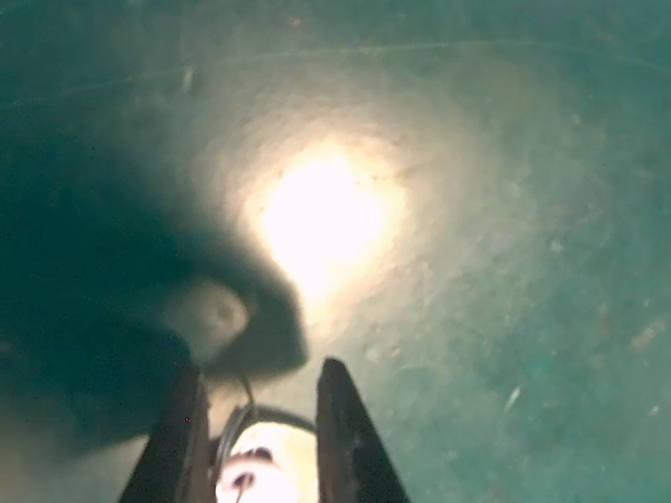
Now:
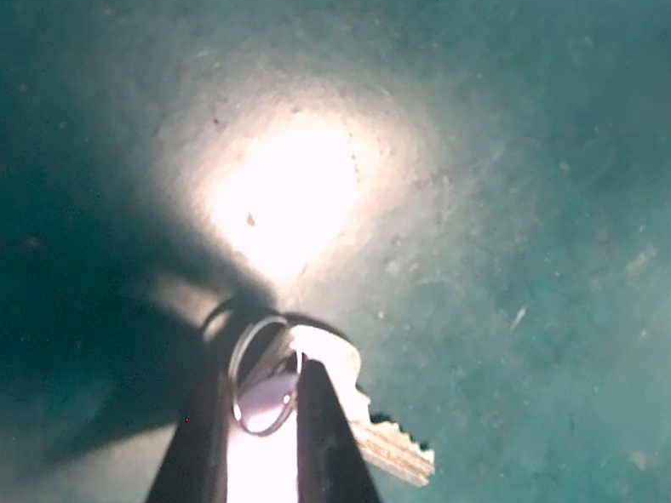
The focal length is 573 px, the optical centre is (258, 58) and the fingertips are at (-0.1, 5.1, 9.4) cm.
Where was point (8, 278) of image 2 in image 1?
out of view
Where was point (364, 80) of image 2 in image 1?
[332, 173]
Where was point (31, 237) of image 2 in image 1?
[2, 342]
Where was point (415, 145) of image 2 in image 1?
[391, 233]
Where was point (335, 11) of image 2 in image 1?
[300, 109]
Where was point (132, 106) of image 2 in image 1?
[96, 216]
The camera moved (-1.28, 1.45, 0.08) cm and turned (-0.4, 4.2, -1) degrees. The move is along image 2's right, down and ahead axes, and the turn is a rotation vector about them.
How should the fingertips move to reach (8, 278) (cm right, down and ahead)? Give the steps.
Same point in image 1: out of view, so can't triangulate
Depth ≈ 8.3 cm
Right of the camera ≈ -3.6 cm
Down from the camera ≈ 3.0 cm
Offset = (right, down, depth) - fingertips = (-3.6, 3.0, 8.3) - (-0.1, 5.1, 9.4) = (-3.5, -2.1, -1.1) cm
Between the fingers? no
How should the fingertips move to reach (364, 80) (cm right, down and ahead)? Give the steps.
Same point in image 1: (332, 173)
Lens distortion: small
With the camera's turn undone = (332, 173) rotated by (0.4, -4.2, 1) degrees = (288, 169)
Shift in y = 169 - 80 = 89 px
Pixels from centre = 169 - 58 = 111 px
Depth = (focal length · move down - pixels from centre · move ahead) / shift = (573 · 1.45 - 111 · 0.08) / 89 = (830.85 - 8.88) / 89 = 821.97 / 89 = 9.2 cm
Right of the camera = (x - centre x) · depth / focal length = (364 - 258) · 9.2 / 573 = 1.7 cm
Down from the camera = (y - centre y) · depth / focal length = (80 - 58) · 9.2 / 573 = 0.4 cm
Offset = (right, down, depth) - fingertips = (1.7, 0.4, 9.2) - (-0.1, 5.1, 9.4) = (1.8, -4.7, -0.2) cm
Between the fingers? no
